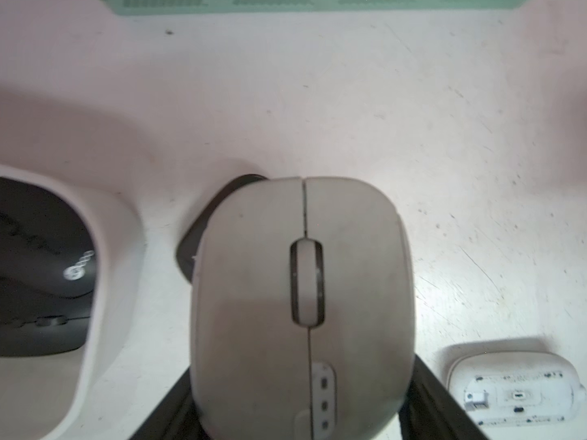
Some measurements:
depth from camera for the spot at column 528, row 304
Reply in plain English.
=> Approximately 9.2 in.
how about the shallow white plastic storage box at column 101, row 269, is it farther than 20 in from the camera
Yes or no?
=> No
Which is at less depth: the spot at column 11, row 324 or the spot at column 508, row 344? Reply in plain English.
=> The spot at column 11, row 324 is closer to the camera.
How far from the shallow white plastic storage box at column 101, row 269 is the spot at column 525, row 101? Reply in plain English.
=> The distance is about 13.1 in.
